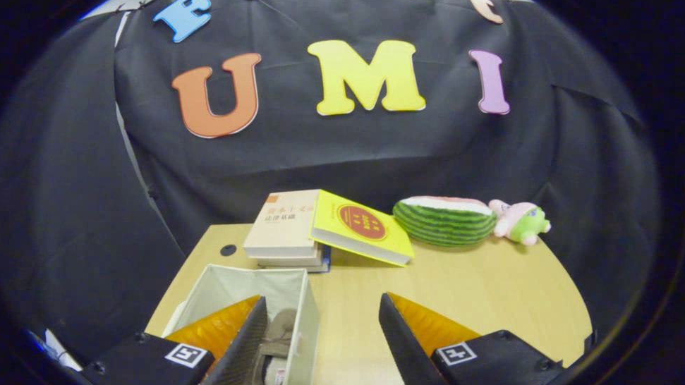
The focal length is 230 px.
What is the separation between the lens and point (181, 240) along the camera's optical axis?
0.847 metres

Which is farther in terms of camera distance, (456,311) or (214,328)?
(456,311)

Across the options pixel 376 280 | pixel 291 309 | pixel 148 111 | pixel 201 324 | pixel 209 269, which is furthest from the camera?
pixel 148 111

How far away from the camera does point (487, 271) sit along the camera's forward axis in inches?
18.38

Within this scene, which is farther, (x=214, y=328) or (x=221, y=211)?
(x=221, y=211)

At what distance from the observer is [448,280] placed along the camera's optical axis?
0.459 m

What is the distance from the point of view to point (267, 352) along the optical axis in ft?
0.927

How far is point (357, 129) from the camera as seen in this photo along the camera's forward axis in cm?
69.2

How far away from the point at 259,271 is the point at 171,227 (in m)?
0.814

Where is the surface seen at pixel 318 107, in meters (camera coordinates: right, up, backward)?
(-0.068, 0.304, -0.659)

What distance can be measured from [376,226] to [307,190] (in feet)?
0.867

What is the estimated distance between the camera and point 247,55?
21.98 inches

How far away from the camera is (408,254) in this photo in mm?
509

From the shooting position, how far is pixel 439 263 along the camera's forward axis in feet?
1.709

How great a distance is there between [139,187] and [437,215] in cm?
105.4

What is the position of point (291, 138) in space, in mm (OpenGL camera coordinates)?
(-160, 199, -693)

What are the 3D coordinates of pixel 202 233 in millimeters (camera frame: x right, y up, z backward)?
(-599, -197, -831)

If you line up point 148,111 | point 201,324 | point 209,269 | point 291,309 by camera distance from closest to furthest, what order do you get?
point 201,324
point 209,269
point 291,309
point 148,111

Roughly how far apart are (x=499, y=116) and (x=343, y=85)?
0.597 metres

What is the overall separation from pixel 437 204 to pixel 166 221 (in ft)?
3.512

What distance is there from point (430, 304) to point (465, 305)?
0.084 metres

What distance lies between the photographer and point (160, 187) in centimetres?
73.0
